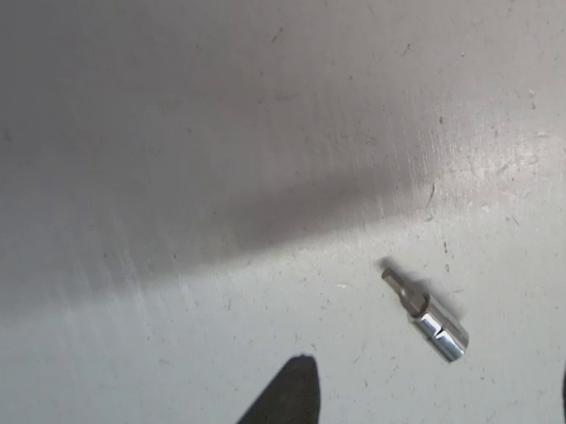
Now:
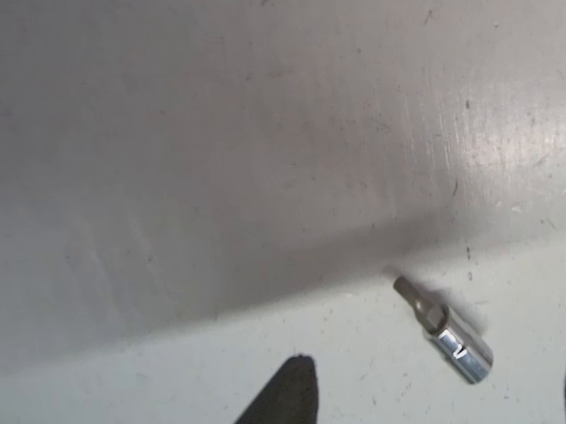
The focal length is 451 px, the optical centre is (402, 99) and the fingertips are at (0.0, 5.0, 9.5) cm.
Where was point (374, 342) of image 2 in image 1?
[365, 328]
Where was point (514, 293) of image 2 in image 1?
[486, 282]
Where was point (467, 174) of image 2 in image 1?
[442, 179]
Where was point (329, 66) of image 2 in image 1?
[326, 91]
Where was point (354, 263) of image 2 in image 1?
[348, 257]
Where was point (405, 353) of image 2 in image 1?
[392, 338]
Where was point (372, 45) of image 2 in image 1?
[362, 73]
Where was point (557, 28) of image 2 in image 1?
[513, 56]
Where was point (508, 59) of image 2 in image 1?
[473, 82]
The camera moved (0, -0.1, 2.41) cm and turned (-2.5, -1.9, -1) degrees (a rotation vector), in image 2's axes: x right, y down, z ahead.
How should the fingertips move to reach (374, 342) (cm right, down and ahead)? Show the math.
Same point in image 1: (365, 328)
Lens distortion: small
With the camera's turn undone = (365, 328) rotated by (2.5, 1.9, 1) degrees = (377, 303)
Disparity in y = 303 - 342 = -39 px
Pixels from centre = 303 - 99 = 204 px
Depth = (focal length * move down - pixels from centre * move ahead) / disparity = (451 * (-0.1) - 204 * 2.41) / (-39) = (-45.1 - 491.64) / (-39) = -536.74 / (-39) = 13.8 cm
Right of the camera: about -0.9 cm
Down from the camera: about 7.0 cm
Offset = (right, down, depth) - fingertips = (-0.9, 7.0, 13.8) - (0.0, 5.0, 9.5) = (-0.9, 2.0, 4.3) cm
Between the fingers? no
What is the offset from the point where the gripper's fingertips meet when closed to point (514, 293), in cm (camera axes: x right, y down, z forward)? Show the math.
Same point in image 1: (486, 282)
Lens distortion: small
With the camera's turn undone = (486, 282) rotated by (2.5, 1.9, 1) degrees = (497, 262)
Disparity in y = 262 - 293 = -31 px
Pixels from centre = 262 - 99 = 163 px
Depth = (focal length * move down - pixels from centre * move ahead) / disparity = (451 * (-0.1) - 163 * 2.41) / (-31) = (-45.1 - 392.83) / (-31) = -437.93 / (-31) = 14.1 cm
Right of the camera: about 3.5 cm
Down from the camera: about 5.7 cm
Offset = (right, down, depth) - fingertips = (3.5, 5.7, 14.1) - (0.0, 5.0, 9.5) = (3.5, 0.7, 4.6) cm
Between the fingers? no
